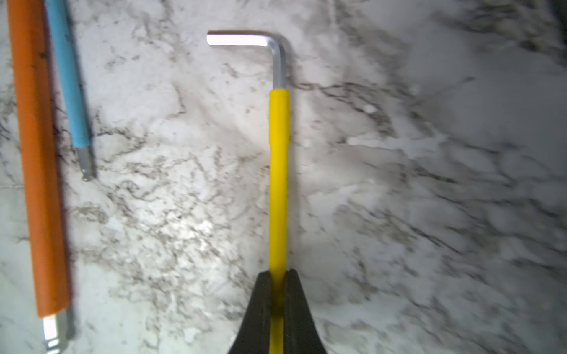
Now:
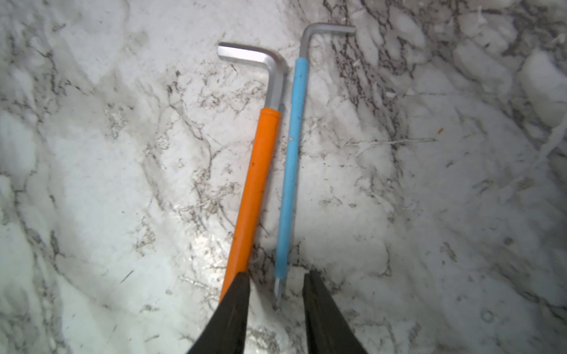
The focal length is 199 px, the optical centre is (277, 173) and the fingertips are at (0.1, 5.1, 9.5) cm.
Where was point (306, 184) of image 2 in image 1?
[88, 53]
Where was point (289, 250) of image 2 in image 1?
[88, 123]
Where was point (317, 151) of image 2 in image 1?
[89, 15]
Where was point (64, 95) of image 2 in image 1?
out of view
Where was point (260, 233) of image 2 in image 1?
[60, 116]
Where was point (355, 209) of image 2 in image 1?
[139, 61]
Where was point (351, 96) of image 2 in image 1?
out of view
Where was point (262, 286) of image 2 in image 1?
[76, 165]
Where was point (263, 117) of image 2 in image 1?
out of view
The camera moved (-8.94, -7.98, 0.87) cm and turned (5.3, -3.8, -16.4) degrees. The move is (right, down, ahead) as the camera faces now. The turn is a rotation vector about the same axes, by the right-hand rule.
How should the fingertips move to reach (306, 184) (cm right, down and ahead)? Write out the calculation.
In image 1: (88, 53)
Lens distortion: small
Corrected for the turn = (88, 53) rotated by (-5.3, 3.8, 16.4) degrees = (155, 41)
Disparity in x = 155 - 306 = -151 px
Pixels from centre = 155 - 277 = -122 px
Depth = (focal length * move right - pixels from centre * move ahead) / disparity = (199 * (-8.94) - (-122) * 0.87) / (-151) = (-1779.06 - (-106.14)) / (-151) = -1672.92 / (-151) = 11.1 cm
Right of the camera = (x - centre x) * depth / focal length = (306 - 277) * 11.1 / 199 = 1.6 cm
Down from the camera = (y - centre y) * depth / focal length = (184 - 173) * 11.1 / 199 = 0.6 cm
From the fingertips = (right, down, depth) - fingertips = (1.6, 0.6, 11.1) - (0.1, 5.1, 9.5) = (1.5, -4.5, 1.6) cm
Is that point where the fingertips would close? no
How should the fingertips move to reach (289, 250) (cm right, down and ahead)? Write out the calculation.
In image 1: (88, 123)
Lens distortion: small
Corrected for the turn = (88, 123) rotated by (-5.3, 3.8, 16.4) degrees = (133, 99)
Disparity in x = 133 - 289 = -156 px
Pixels from centre = 133 - 277 = -144 px
Depth = (focal length * move right - pixels from centre * move ahead) / disparity = (199 * (-8.94) - (-144) * 0.87) / (-156) = (-1779.06 - (-125.28)) / (-156) = -1653.78 / (-156) = 10.6 cm
Right of the camera: about 0.6 cm
Down from the camera: about 3.8 cm
From the fingertips = (right, down, depth) - fingertips = (0.6, 3.8, 10.6) - (0.1, 5.1, 9.5) = (0.5, -1.3, 1.1) cm
Is that point where the fingertips would close? no
